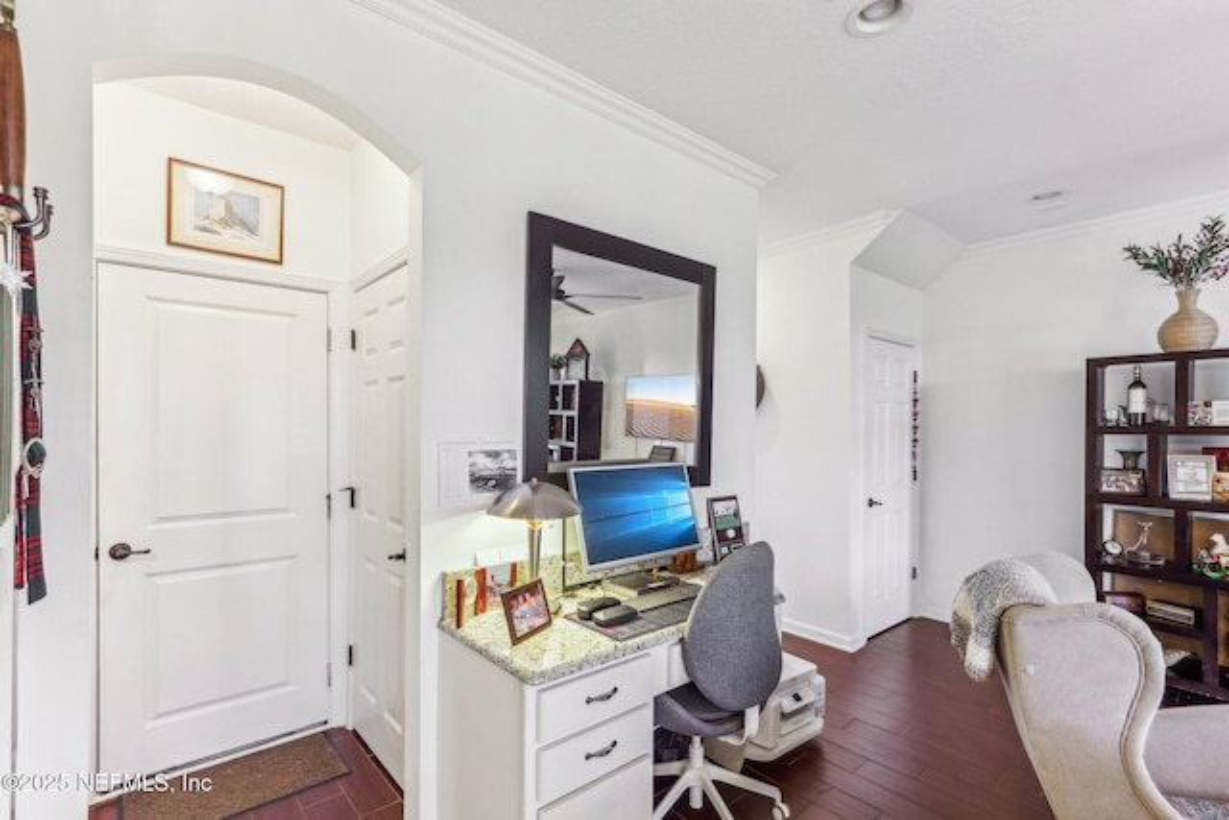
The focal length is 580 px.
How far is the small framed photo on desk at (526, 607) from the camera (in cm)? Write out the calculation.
Endpoints: (517, 585), (531, 637)
Real size: about 15.4 cm
Apparent size = sqrt((531 - 517)^2 + (637 - 585)^2) = 54 px
Distance from the camera = focal length * real size / apparent size = 580 * 15.4 / 54 = 165.4 cm
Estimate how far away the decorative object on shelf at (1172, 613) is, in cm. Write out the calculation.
Endpoints: (1145, 606), (1199, 619)
Real size: about 29.0 cm
Apparent size = sqrt((1199 - 1145)^2 + (619 - 606)^2) = 56 px
Distance from the camera = focal length * real size / apparent size = 580 * 29.0 / 56 = 300.4 cm
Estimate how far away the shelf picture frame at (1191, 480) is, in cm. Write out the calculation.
Endpoints: (1167, 471), (1216, 471)
Real size: about 25.7 cm
Apparent size = 1216 - 1167 = 49 px
Distance from the camera = focal length * real size / apparent size = 580 * 25.7 / 49 = 304.2 cm
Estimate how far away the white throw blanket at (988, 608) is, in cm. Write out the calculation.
Endpoints: (1043, 574), (962, 664)
Real size: about 33.2 cm
Apparent size = sqrt((1043 - 962)^2 + (664 - 574)^2) = 121 px
Distance from the camera = focal length * real size / apparent size = 580 * 33.2 / 121 = 159.1 cm
